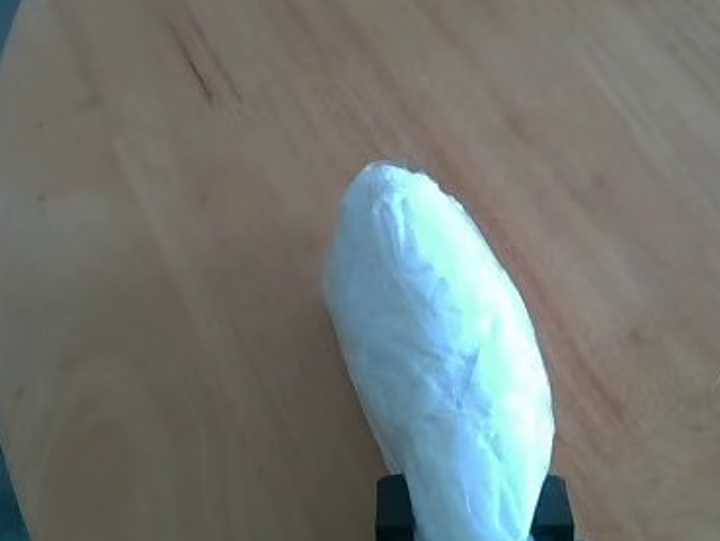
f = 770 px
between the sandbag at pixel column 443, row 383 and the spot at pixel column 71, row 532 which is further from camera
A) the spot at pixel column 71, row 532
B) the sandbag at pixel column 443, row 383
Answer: A
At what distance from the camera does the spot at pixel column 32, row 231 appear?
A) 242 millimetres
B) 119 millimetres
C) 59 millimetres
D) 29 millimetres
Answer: A
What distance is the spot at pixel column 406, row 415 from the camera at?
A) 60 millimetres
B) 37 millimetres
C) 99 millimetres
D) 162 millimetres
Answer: D
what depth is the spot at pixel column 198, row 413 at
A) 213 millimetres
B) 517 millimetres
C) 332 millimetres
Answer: A
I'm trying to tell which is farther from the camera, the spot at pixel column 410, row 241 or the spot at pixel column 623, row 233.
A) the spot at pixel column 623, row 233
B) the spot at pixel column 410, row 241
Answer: A
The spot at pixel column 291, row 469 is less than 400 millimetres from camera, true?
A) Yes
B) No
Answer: A
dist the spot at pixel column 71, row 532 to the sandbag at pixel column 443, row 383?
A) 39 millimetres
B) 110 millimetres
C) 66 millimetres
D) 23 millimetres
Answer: B
